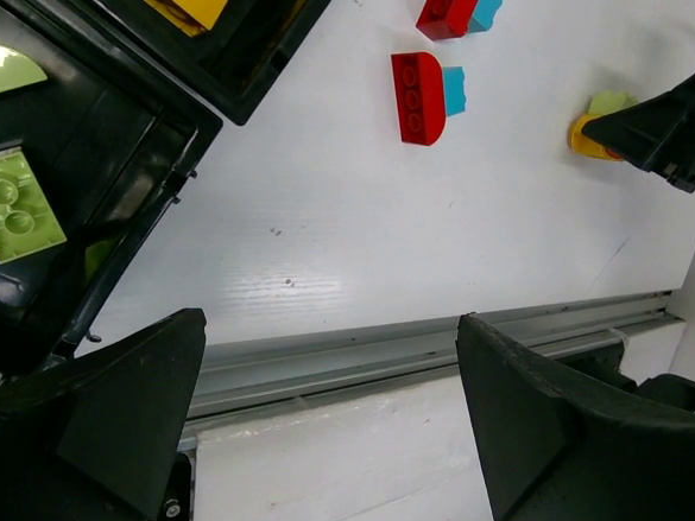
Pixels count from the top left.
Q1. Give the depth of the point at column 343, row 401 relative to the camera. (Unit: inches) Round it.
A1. 16

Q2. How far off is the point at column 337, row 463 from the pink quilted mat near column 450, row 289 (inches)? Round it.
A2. not in view

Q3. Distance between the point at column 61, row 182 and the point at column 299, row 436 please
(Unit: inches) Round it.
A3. 10

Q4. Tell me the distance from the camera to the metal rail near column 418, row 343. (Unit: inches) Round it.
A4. 18

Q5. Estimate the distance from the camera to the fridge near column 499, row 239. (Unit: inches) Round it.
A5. not in this picture

